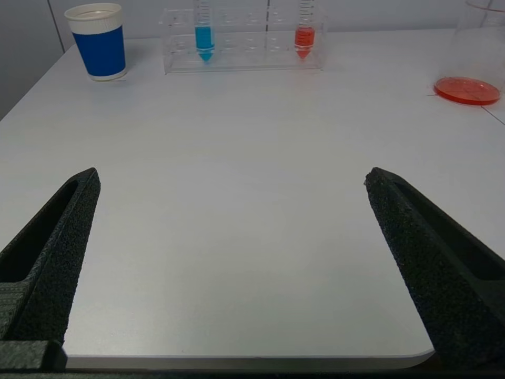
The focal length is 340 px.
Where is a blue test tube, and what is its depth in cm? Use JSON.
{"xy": [204, 30], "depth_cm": 49.4}
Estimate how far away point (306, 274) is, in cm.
24.2
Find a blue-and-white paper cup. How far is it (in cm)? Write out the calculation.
Location: (94, 19)
Opposite edges: (77, 43), (123, 40)
Size in pixels = √((123 - 77)² + (43 - 40)²) = 46 px
Actual size ≈ 6.4 cm
Depth = focal length · actual size / size in pixels = 340 · 6.4 / 46 = 47.3 cm
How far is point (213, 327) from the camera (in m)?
0.22
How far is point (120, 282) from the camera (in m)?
0.24
